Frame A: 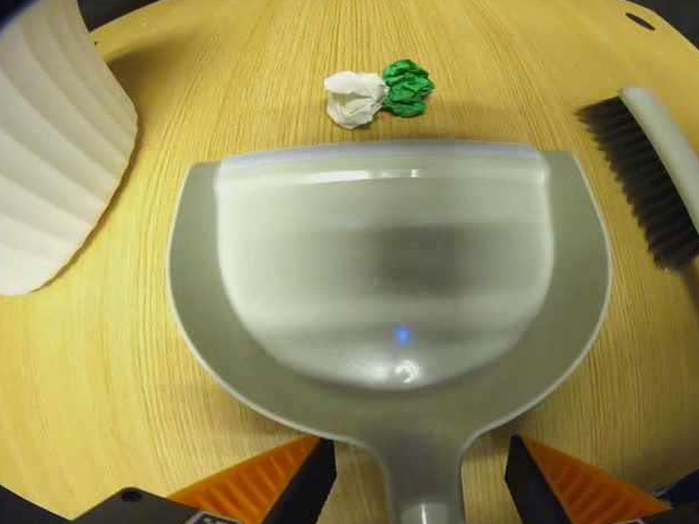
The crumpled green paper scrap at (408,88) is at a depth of 18 centimetres.
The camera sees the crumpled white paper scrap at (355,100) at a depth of 17 centimetres.
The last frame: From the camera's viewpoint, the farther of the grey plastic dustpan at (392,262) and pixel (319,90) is pixel (319,90).
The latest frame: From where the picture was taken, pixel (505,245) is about 16 centimetres away.
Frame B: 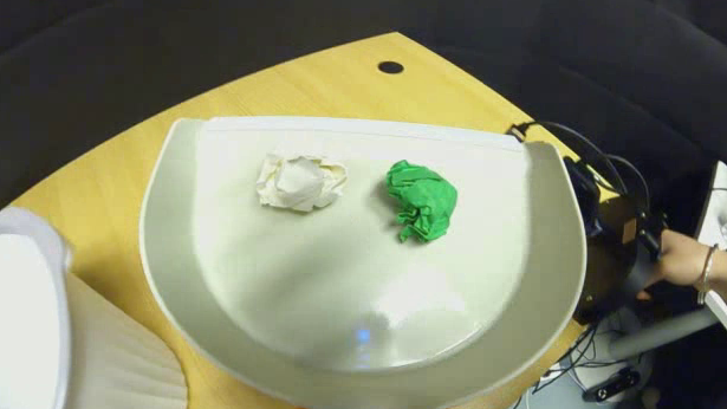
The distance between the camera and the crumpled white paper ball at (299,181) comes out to 17 centimetres.
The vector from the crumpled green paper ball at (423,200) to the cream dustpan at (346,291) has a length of 6 centimetres.
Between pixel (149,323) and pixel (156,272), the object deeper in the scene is pixel (149,323).
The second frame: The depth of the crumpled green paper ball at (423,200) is 17 centimetres.
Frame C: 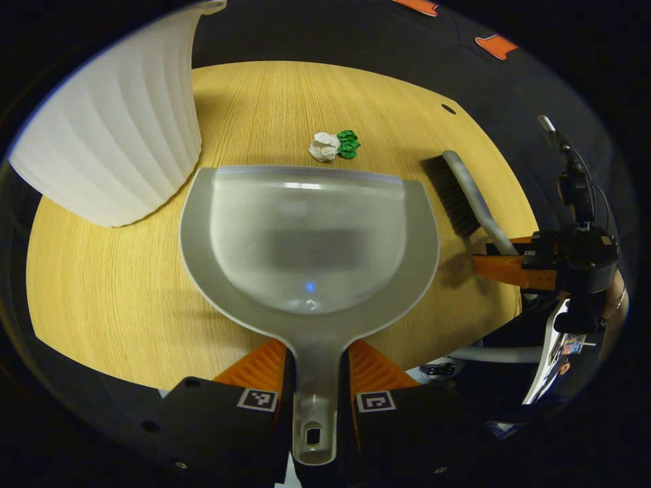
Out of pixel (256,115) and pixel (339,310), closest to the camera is pixel (339,310).
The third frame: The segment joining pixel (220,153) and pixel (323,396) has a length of 26 centimetres.
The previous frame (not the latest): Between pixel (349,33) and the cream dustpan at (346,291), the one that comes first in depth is the cream dustpan at (346,291).
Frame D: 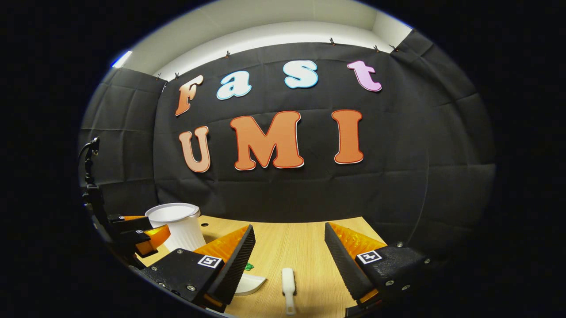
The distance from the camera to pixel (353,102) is 65 centimetres.
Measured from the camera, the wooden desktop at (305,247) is 48 centimetres away.
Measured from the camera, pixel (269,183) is 69 centimetres away.
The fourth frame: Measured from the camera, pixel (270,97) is 67 centimetres away.
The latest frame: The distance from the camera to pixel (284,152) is 66 centimetres.
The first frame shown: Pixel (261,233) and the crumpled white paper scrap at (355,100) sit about 9 centimetres from each other.
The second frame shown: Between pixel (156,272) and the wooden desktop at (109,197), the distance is 45 centimetres.
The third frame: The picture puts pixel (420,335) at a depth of 19 centimetres.
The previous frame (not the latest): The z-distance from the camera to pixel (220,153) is 19 centimetres.
